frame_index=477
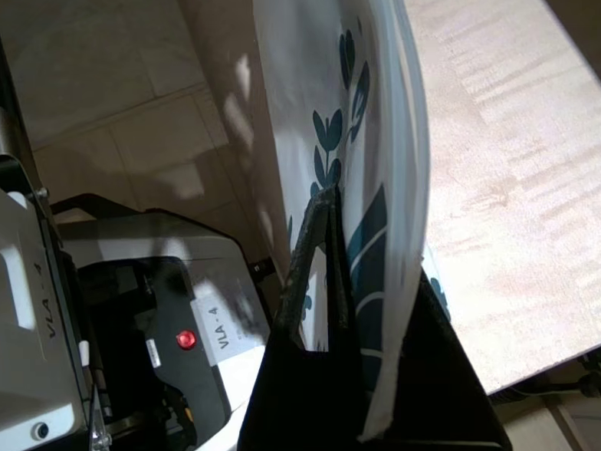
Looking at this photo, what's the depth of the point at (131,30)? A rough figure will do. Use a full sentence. The distance between the lens and the point at (131,30) is 1248 millimeters.
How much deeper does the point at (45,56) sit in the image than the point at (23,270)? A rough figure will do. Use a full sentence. The extra depth of the point at (45,56) over the point at (23,270) is 886 millimeters.
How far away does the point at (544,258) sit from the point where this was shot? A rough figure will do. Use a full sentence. In this image, the depth of the point at (544,258) is roughly 246 millimeters.
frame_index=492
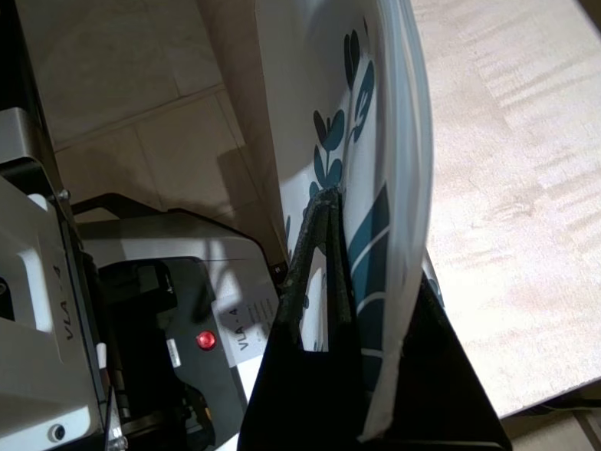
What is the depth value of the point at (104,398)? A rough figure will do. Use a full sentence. The camera is separated from the point at (104,398) by 375 millimeters.
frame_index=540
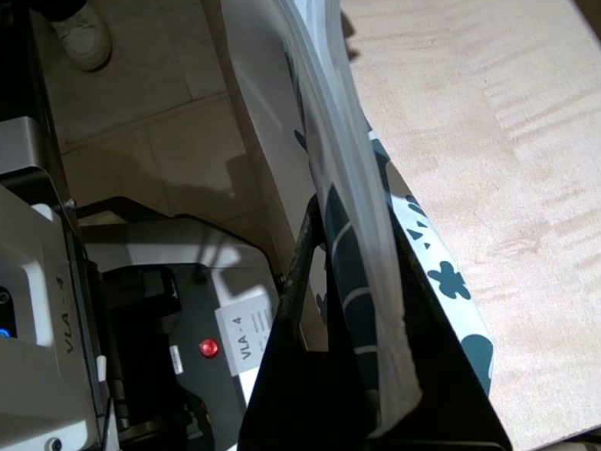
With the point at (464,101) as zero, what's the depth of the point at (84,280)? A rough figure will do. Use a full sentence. Taking the point at (464,101) as the reference, the point at (84,280) is farther away by 163 millimeters.
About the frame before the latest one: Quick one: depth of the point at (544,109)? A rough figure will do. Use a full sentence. The distance from the camera to the point at (544,109) is 262 millimeters.
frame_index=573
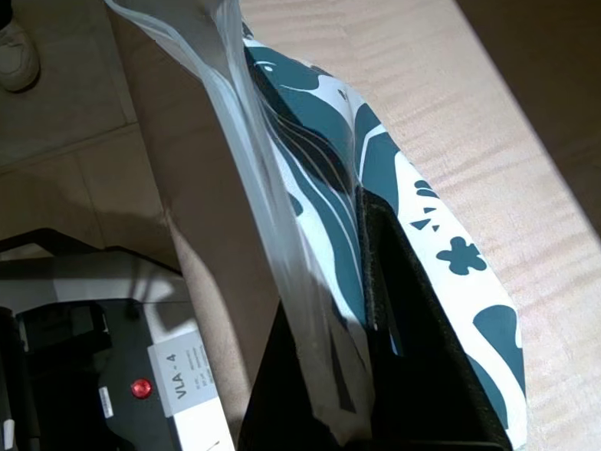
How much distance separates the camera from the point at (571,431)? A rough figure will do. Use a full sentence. Relative to the camera, the point at (571,431) sits at a depth of 220 millimeters.
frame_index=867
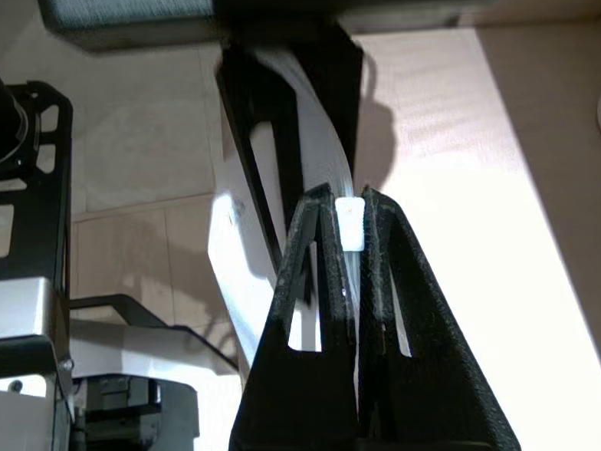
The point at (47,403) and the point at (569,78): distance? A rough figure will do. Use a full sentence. Measured in 3D, the distance from the point at (47,403) to the point at (569,78) is 489 millimeters.
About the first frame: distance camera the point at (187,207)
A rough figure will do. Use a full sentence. The point at (187,207) lies at roughly 1087 millimeters from the camera.
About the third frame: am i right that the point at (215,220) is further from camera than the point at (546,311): yes
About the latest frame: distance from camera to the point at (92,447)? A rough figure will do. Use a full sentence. Relative to the camera, the point at (92,447) sits at a depth of 762 millimeters.
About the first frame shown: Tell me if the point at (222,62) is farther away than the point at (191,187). no
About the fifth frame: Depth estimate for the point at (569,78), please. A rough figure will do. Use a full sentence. The point at (569,78) appears at a camera distance of 371 millimeters.
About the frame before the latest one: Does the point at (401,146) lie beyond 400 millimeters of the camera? no
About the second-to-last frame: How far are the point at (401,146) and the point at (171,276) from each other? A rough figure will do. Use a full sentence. A straight line from the point at (401,146) to the point at (171,276) would be 564 millimeters long.
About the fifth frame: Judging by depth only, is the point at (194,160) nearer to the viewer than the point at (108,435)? no
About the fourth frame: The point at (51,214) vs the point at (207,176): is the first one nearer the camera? no
